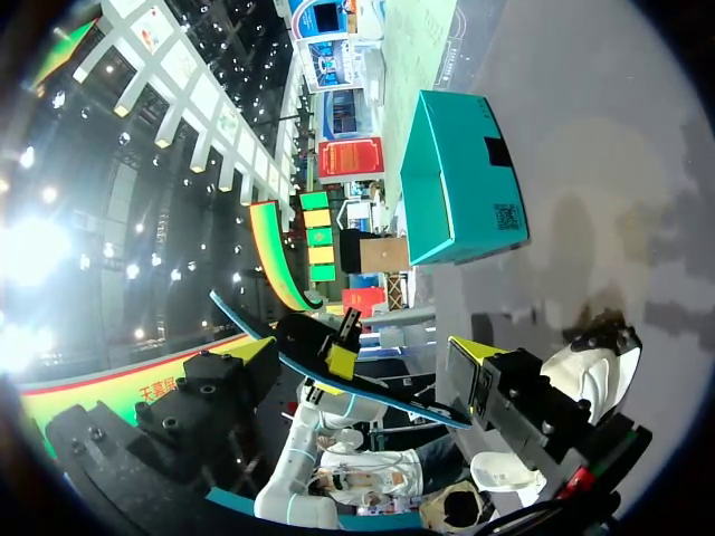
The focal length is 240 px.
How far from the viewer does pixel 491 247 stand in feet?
1.250

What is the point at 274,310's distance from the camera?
8239 millimetres

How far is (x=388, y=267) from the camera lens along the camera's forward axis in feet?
16.636

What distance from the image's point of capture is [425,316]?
3186 millimetres

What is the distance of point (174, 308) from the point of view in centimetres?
453.5

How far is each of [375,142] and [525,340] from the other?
309.74 inches

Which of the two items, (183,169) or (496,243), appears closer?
(496,243)

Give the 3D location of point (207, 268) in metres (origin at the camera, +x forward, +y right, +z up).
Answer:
(5.666, -4.381, -0.328)

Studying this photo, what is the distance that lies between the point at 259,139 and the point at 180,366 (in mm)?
7693

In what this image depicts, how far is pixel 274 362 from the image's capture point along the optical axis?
10.3 centimetres

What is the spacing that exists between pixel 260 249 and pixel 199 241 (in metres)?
2.247

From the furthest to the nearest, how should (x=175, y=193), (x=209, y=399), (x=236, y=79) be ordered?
(x=236, y=79) > (x=175, y=193) > (x=209, y=399)

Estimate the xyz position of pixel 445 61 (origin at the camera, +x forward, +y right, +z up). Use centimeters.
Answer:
(182.0, 90.5, 213.5)

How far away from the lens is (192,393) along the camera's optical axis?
0.182 feet

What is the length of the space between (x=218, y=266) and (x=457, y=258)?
7.111 m

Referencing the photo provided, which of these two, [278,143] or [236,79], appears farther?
[278,143]

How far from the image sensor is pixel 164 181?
404.9 centimetres

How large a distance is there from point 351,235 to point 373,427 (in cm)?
456.3

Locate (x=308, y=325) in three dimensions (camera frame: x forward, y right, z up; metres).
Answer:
(0.294, -0.070, -0.089)

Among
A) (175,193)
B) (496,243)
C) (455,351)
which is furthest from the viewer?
(175,193)

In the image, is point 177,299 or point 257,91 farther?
point 257,91

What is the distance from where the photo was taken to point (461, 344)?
0.095 meters

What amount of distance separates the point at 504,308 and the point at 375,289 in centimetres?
682.2
